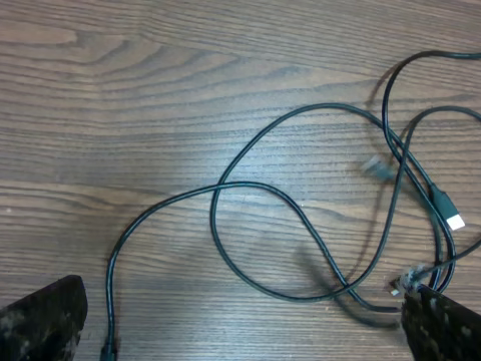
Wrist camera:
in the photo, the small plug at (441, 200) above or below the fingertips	above
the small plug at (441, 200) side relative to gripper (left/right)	right
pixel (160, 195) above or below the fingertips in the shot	above
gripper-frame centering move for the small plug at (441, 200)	right 7.1 in / down 3.1 in
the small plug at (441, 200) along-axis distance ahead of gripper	7.7 in
